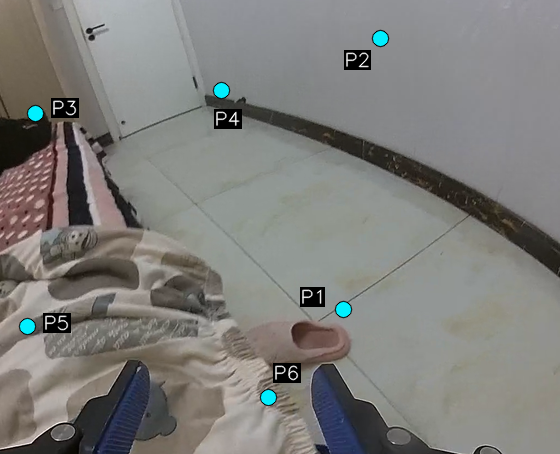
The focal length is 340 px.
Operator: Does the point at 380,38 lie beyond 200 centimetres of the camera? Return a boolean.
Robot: False
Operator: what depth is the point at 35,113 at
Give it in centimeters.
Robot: About 159.3 centimetres.
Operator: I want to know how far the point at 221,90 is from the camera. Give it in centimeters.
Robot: About 251.9 centimetres.
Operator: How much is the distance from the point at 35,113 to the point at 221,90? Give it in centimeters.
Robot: About 141.8 centimetres.
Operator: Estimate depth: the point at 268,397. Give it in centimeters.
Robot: About 17.6 centimetres.
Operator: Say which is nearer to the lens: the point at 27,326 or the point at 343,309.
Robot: The point at 27,326.
